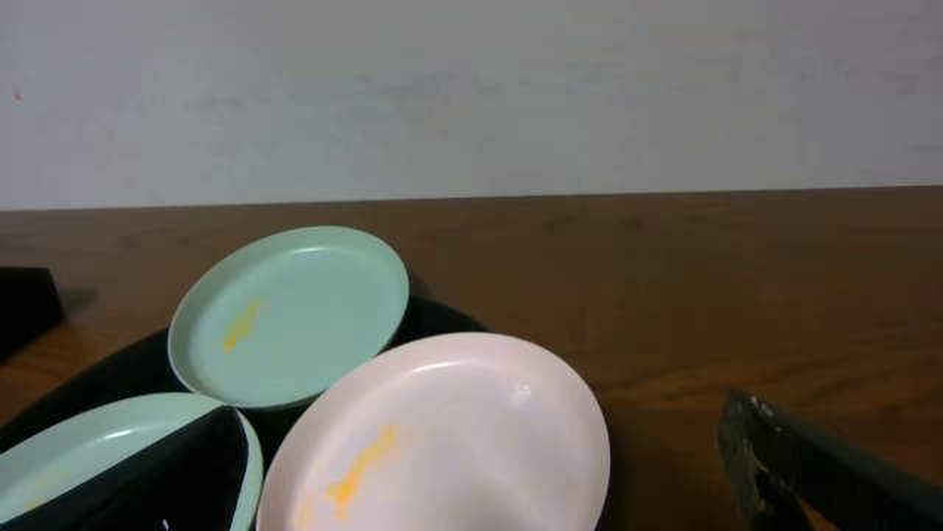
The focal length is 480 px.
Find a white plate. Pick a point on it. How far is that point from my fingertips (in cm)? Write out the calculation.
Where the fingertips would meet: pixel (466, 439), depth ≈ 9.5 cm
White plate: pixel (450, 441), depth ≈ 27.4 cm
Ahead = object depth - fingertip depth = 27.4 - 9.5 = 17.9 cm
Right of the fingertips ≈ -1.0 cm
Down from the fingertips ≈ 6.7 cm
Total distance = sqrt(ahead^2 + right^2 + down^2) = sqrt(17.9^2 + (-1.0)^2 + 6.7^2) = 19.1 cm
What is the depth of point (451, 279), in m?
0.456
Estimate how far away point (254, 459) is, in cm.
27.0
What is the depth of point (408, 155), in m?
0.591
